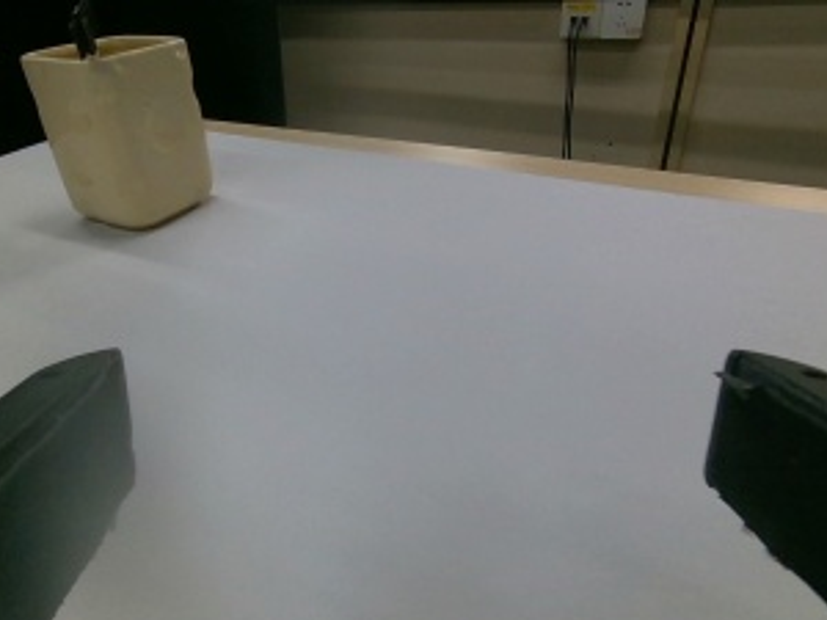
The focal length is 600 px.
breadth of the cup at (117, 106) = 9.6 centimetres
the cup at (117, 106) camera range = 35.2 centimetres
